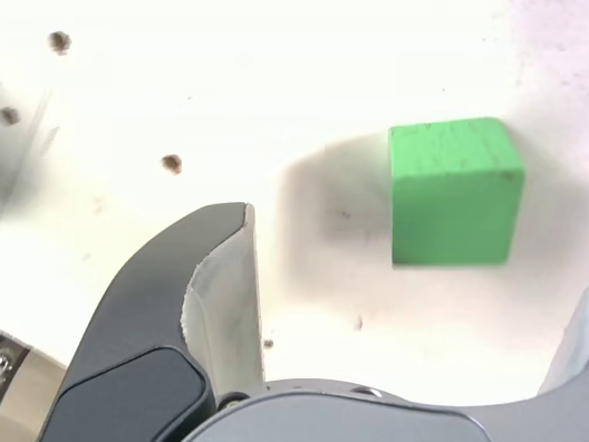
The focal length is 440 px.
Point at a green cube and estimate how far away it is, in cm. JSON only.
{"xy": [457, 170], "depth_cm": 14.0}
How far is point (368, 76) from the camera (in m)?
0.164
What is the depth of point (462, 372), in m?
0.257
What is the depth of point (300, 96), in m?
0.174
